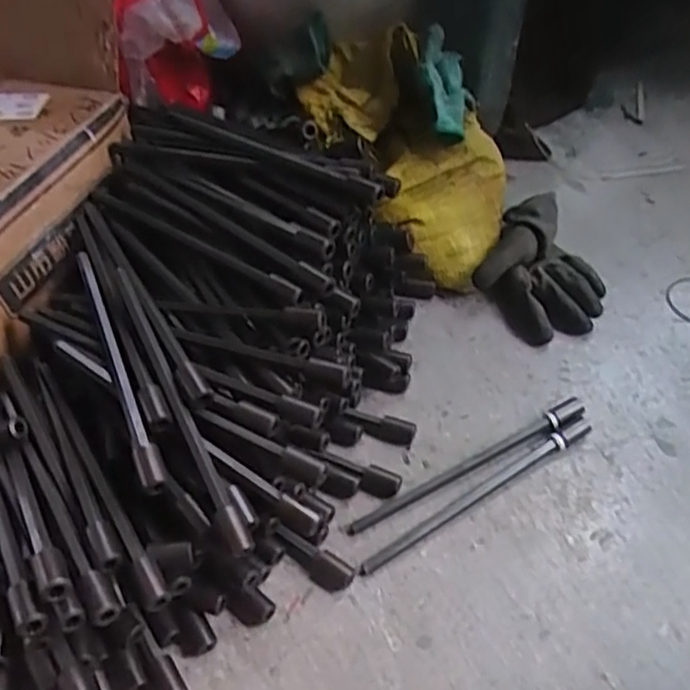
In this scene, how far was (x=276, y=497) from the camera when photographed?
437 millimetres

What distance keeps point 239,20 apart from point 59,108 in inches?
11.76

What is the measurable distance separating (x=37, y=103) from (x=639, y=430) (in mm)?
624

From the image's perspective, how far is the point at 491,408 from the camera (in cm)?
60.8

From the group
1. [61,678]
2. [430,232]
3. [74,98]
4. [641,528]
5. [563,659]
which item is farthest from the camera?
[430,232]

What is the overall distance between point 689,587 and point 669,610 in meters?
0.03

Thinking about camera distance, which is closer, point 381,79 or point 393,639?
point 393,639

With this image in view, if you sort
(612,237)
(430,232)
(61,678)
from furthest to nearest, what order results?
(612,237)
(430,232)
(61,678)

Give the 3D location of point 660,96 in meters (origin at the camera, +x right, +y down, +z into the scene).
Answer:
(0.465, -0.366, 0.969)

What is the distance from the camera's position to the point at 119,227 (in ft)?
1.88

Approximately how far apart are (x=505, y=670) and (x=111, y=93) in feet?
1.92

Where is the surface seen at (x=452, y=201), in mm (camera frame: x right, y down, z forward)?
(115, -153, 701)

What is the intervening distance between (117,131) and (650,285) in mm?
566

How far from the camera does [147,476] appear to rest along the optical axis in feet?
1.37

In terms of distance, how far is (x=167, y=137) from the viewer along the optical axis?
1.947 ft

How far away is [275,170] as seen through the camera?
55.9 cm

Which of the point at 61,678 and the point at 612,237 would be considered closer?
the point at 61,678

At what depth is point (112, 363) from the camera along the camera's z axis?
47.9 centimetres

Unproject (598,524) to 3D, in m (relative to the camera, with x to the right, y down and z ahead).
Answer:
(0.205, 0.145, 0.532)

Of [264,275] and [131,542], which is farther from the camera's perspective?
[264,275]

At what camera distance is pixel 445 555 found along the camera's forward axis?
0.52 meters

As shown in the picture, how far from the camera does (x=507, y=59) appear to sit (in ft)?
2.53

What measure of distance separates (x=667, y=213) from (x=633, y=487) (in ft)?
1.31
